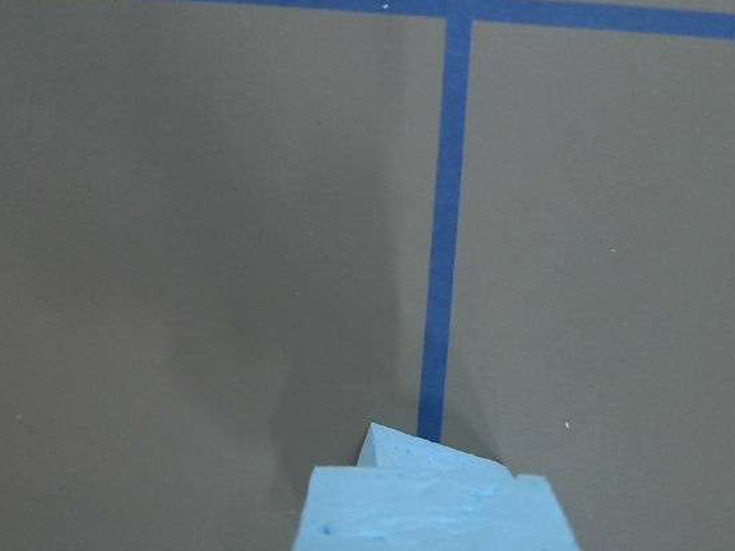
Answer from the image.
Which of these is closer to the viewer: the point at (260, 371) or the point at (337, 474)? point at (337, 474)
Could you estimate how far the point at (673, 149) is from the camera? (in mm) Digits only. 239
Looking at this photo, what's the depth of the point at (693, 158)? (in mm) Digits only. 240
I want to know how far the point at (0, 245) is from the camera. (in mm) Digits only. 239
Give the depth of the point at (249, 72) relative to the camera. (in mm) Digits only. 234
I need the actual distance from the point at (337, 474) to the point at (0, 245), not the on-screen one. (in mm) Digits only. 172
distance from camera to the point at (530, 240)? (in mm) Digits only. 242
